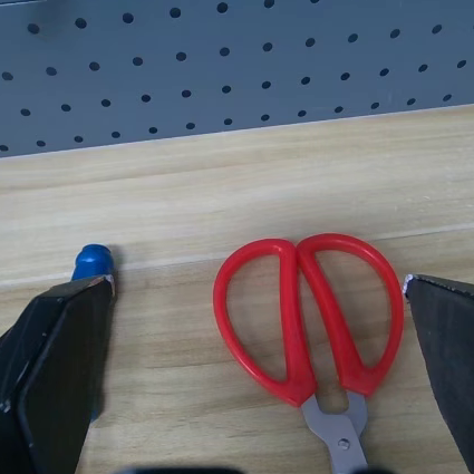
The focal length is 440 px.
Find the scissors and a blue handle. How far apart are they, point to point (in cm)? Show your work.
Scissors: pixel (340, 431), depth ≈ 17.6 cm
Blue handle: pixel (95, 261), depth ≈ 21.8 cm
Offset across the image ≈ 13.0 cm
Depth offset = 21.8 − 17.6 = 4.2 cm
Distance = √(offset across the image² + depth offset²) = √(13.0² + 4.2²) = 13.7 cm
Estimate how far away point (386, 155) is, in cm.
26.0
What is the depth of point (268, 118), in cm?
27.7
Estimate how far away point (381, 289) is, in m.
0.22
